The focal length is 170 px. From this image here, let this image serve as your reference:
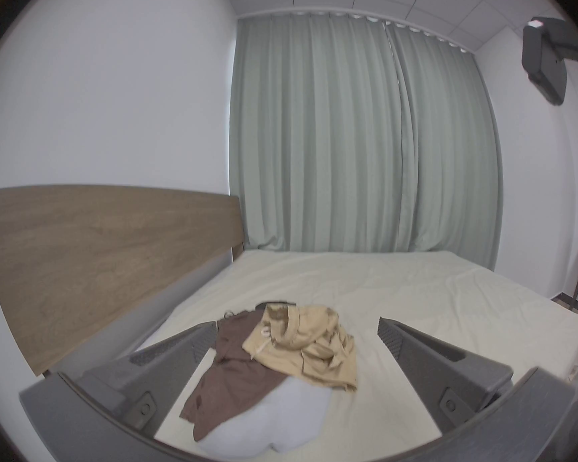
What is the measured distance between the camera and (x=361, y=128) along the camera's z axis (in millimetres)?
1273

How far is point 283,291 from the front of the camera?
2.571 ft

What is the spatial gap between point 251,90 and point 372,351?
6.175 ft

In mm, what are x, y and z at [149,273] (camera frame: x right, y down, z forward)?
(-503, 147, 514)

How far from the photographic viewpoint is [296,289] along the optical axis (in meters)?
0.810

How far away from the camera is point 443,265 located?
3.233 feet

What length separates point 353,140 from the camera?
130.3 cm

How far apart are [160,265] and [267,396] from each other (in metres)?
0.585

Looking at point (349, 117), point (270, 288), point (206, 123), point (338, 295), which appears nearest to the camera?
point (338, 295)

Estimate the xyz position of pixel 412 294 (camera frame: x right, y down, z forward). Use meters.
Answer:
(0.582, 0.298, 0.678)

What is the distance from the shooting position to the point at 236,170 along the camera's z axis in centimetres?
139.8

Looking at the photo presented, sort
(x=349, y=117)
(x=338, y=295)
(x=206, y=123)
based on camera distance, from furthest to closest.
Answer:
(x=349, y=117)
(x=206, y=123)
(x=338, y=295)

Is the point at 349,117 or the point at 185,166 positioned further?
the point at 349,117

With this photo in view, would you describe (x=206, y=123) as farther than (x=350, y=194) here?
No

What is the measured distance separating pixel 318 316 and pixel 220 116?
151.9 cm

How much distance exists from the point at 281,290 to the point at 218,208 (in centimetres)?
68.5

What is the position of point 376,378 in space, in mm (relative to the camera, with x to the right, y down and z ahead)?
(215, 365, 315)

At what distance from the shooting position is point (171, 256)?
0.640 m

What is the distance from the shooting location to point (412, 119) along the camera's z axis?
1165 millimetres

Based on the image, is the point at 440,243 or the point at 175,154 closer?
the point at 175,154

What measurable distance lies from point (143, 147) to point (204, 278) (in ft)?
2.457

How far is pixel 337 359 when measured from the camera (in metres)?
0.347

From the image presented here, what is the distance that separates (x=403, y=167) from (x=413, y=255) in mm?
761
